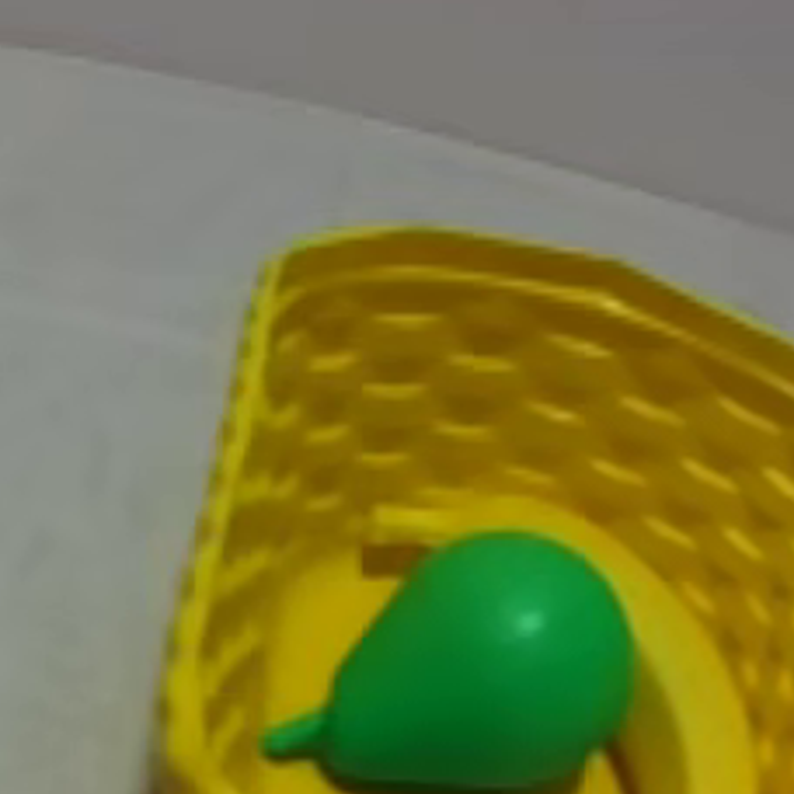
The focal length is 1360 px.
To grab the banana from the side while staying clear of the green fruit near 482,684, approach from its left or right side, camera's view? -> right
To stop the green fruit near 482,684 from being pushed sideways into the banana, which side of the green fruit near 482,684 should a stopper go on, left or right, as the camera sees it? -> right
